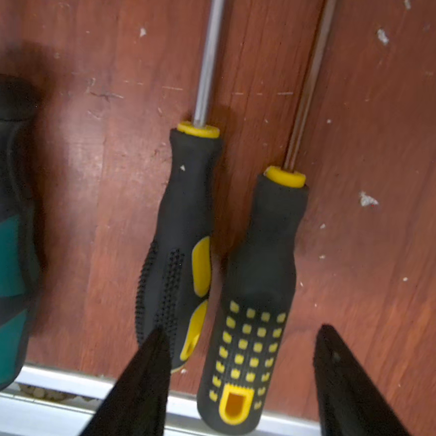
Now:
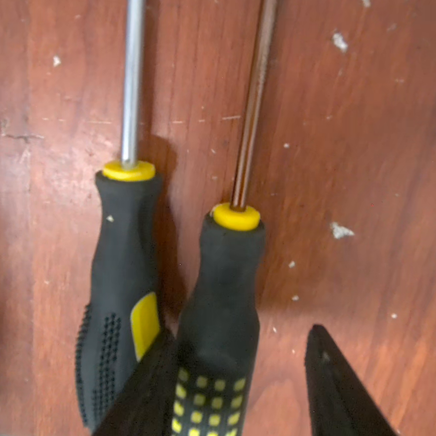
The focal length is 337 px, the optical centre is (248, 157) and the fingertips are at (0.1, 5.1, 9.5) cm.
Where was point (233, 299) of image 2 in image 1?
[281, 246]
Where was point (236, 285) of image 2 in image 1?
[284, 234]
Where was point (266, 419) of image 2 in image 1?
[287, 366]
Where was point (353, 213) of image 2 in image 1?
[379, 185]
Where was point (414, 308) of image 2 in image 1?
[423, 274]
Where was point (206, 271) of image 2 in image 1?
[258, 220]
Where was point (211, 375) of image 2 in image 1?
[258, 308]
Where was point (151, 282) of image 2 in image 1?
[209, 226]
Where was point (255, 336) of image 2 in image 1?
[294, 280]
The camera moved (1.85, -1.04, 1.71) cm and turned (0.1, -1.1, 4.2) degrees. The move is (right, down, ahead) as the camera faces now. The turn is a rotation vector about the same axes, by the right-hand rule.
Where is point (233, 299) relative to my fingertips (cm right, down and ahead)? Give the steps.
Same point in image 1: (281, 246)
Lens distortion: small
With the camera's turn undone = (281, 246) rotated by (-0.1, 1.1, -4.2) degrees = (294, 244)
Parallax in x = 294 - 233 = 61 px
Pixels from centre = 294 - 248 = 46 px
Depth = (focal length * move right - pixels from centre * move ahead) / parallax = (337 * 1.85 - 46 * 1.71) / 61 = (623.45 - 78.66) / 61 = 544.79 / 61 = 8.9 cm
Right of the camera: about -0.4 cm
Down from the camera: about 3.5 cm
Offset = (right, down, depth) - fingertips = (-0.4, 3.5, 8.9) - (0.1, 5.1, 9.5) = (-0.5, -1.6, -0.6) cm
If I closed now, would that point be between the fingertips? maybe
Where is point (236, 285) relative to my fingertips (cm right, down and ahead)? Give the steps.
Same point in image 1: (284, 234)
Lens distortion: small
With the camera's turn undone = (284, 234) rotated by (-0.1, 1.1, -4.2) degrees = (296, 232)
Parallax in x = 296 - 236 = 60 px
Pixels from centre = 296 - 248 = 48 px
Depth = (focal length * move right - pixels from centre * move ahead) / parallax = (337 * 1.85 - 48 * 1.71) / 60 = (623.45 - 82.08) / 60 = 541.37 / 60 = 9.0 cm
Right of the camera: about -0.3 cm
Down from the camera: about 3.2 cm
Offset = (right, down, depth) - fingertips = (-0.3, 3.2, 9.0) - (0.1, 5.1, 9.5) = (-0.4, -1.9, -0.5) cm
If I closed now, would that point be between the fingertips? no
